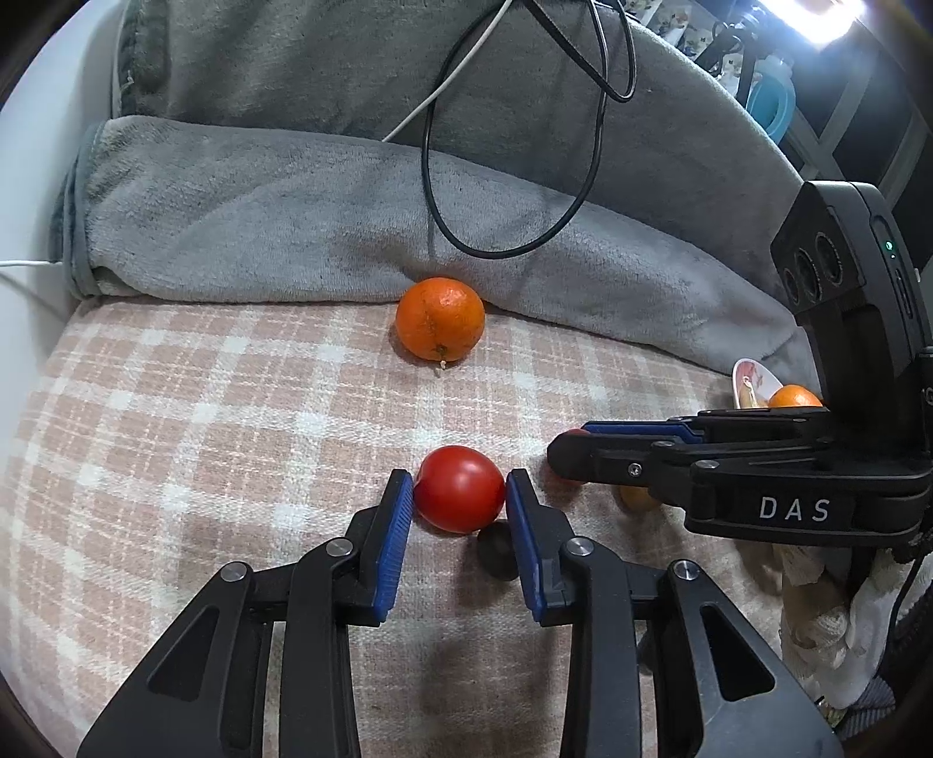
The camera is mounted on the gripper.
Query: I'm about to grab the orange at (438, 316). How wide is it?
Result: Approximately 3.9 cm.
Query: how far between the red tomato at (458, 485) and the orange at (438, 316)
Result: Approximately 7.2 cm.
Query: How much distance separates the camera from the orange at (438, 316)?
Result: Approximately 15.0 cm.
